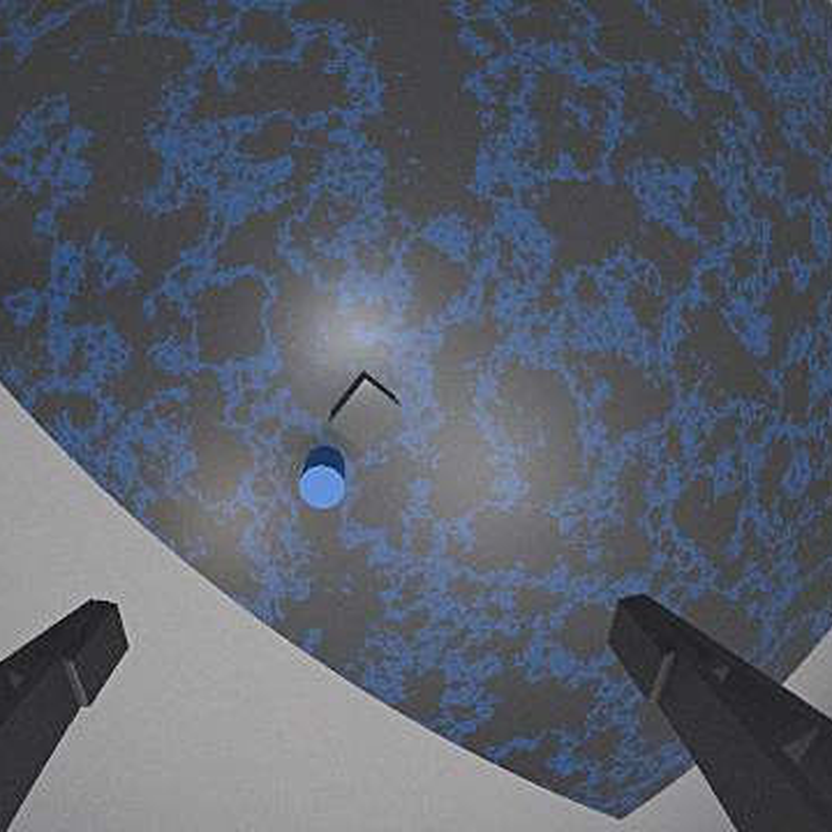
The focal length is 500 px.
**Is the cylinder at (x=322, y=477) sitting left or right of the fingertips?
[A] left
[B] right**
A

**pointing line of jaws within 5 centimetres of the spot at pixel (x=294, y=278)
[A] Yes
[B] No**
B

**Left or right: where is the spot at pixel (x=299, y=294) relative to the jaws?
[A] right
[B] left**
B

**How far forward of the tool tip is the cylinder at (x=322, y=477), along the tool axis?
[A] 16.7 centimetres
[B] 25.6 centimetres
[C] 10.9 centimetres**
B

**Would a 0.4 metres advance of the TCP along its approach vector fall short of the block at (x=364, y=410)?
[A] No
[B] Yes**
A

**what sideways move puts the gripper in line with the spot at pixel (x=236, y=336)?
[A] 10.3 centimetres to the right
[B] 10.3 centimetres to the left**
B

